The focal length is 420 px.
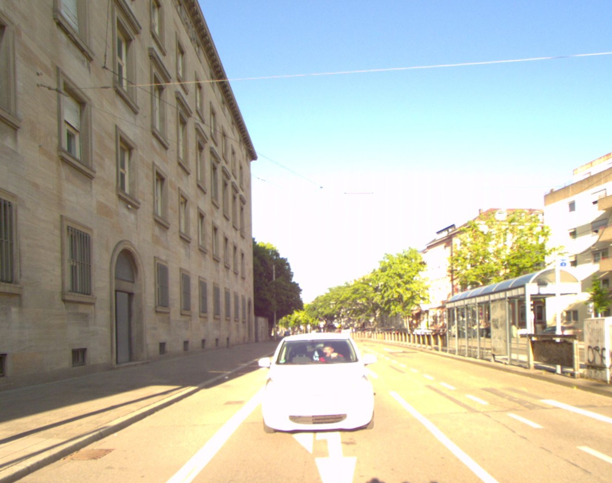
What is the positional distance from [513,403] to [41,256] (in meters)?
12.1

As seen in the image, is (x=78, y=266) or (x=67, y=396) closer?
(x=67, y=396)

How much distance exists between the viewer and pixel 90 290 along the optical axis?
13.6 m

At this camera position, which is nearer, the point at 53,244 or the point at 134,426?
the point at 134,426

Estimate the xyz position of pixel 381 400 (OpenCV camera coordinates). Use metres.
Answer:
(1.72, 3.54, 8.91)

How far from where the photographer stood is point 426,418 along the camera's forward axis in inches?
275

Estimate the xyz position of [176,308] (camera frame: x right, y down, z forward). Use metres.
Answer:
(-6.45, 3.38, 21.20)

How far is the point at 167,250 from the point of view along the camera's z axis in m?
20.8

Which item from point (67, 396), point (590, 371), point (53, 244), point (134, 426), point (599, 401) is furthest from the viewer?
point (53, 244)

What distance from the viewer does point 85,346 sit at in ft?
42.7

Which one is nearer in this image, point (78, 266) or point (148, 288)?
point (78, 266)

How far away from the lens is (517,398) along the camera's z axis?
337 inches

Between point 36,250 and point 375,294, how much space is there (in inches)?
2542

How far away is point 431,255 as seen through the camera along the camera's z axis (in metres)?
72.7

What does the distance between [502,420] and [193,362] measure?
50.4ft

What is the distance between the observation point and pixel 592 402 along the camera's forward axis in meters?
7.80

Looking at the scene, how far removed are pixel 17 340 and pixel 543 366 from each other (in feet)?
44.9

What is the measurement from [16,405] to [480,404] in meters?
9.65

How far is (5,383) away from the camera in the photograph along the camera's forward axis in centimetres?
964

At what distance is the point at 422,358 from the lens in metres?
19.9

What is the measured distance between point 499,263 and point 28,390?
41371mm

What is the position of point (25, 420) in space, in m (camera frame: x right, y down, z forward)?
(-5.05, 3.22, 7.33)

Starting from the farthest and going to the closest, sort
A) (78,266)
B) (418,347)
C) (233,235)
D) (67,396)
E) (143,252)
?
(233,235) → (418,347) → (143,252) → (78,266) → (67,396)
